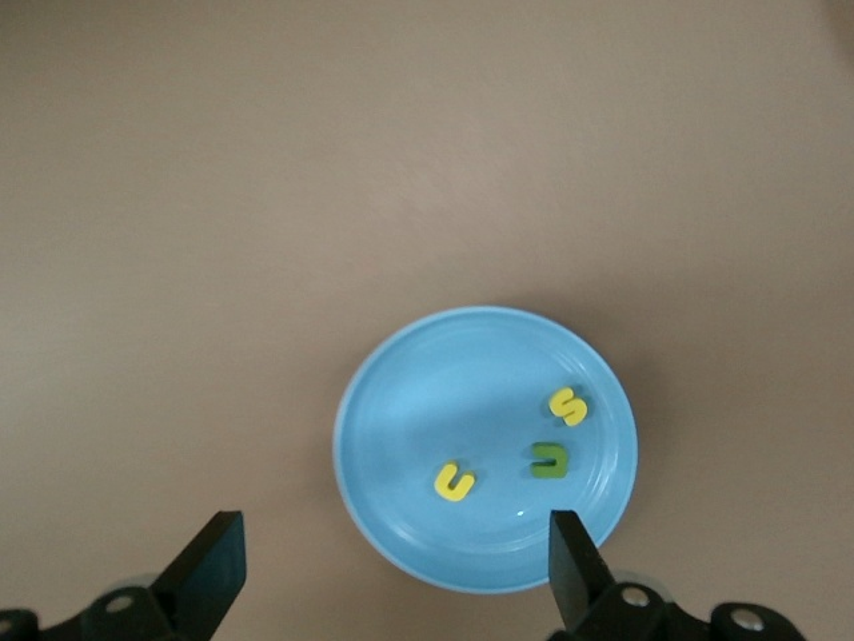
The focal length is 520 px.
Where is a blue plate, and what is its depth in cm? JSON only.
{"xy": [454, 387], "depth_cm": 35.3}
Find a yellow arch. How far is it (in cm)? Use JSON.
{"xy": [453, 488], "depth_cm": 35.9}
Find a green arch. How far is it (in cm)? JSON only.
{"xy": [547, 461], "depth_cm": 35.6}
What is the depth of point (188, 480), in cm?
38.1
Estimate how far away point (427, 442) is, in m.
0.36
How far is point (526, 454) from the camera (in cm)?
35.5
